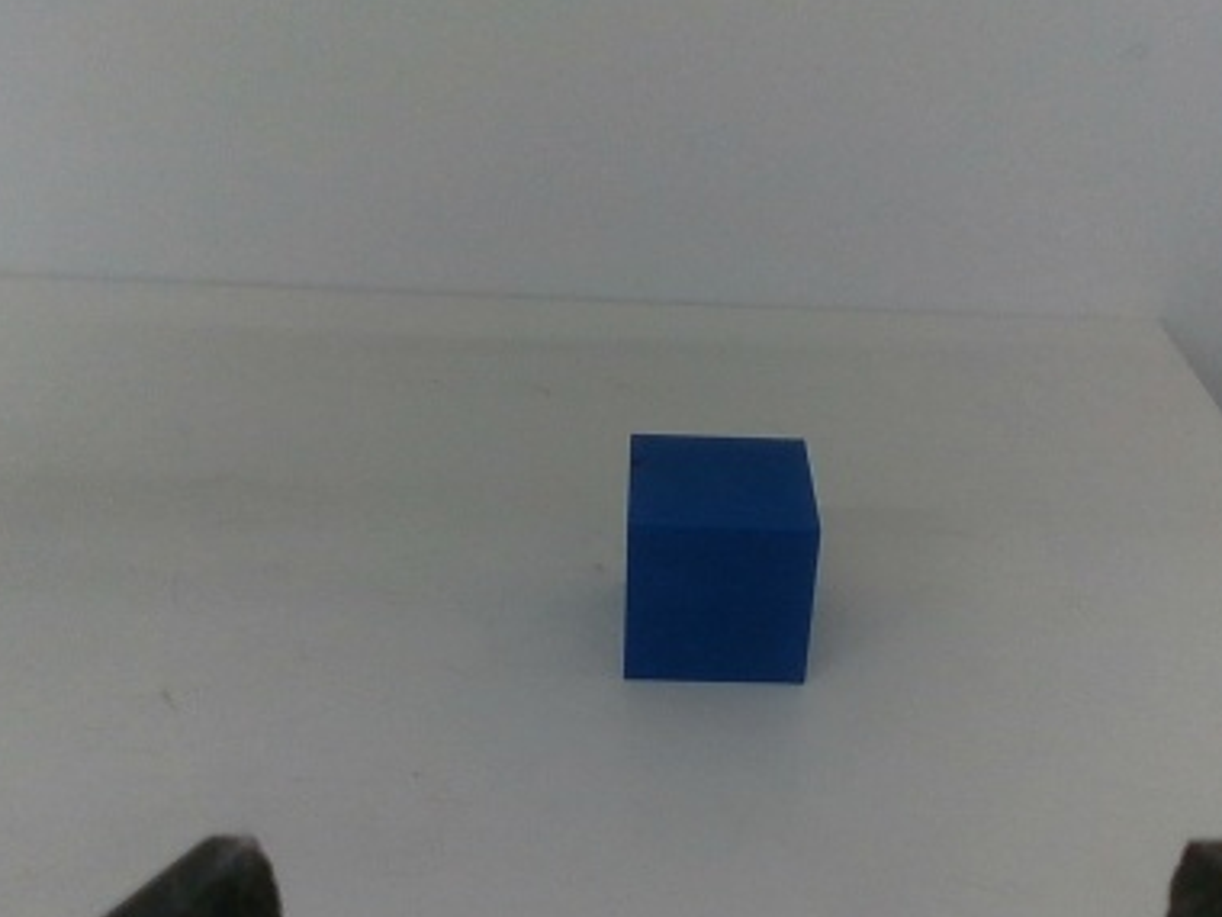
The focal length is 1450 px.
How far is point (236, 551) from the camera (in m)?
0.454
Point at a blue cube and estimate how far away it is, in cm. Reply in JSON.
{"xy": [721, 561], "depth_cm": 38.0}
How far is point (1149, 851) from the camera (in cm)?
35.0
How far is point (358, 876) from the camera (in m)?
0.335
